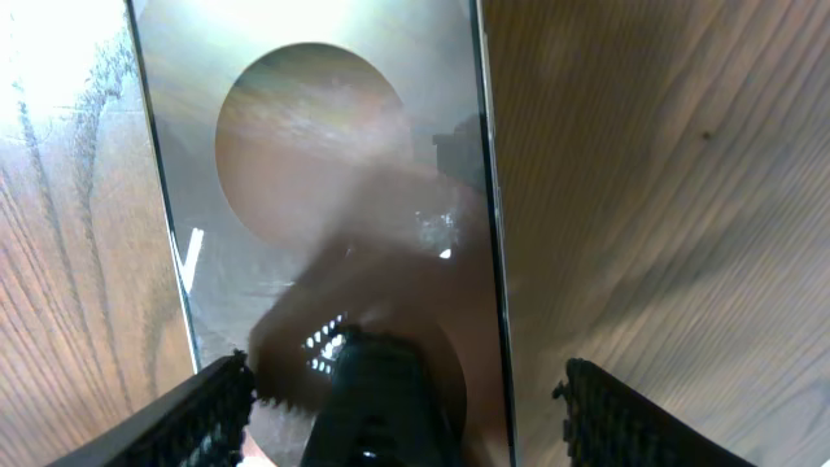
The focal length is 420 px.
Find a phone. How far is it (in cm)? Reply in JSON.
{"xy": [318, 101], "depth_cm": 16.8}
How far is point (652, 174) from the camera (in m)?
0.211
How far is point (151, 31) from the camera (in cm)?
14.9
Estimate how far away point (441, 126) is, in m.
0.181
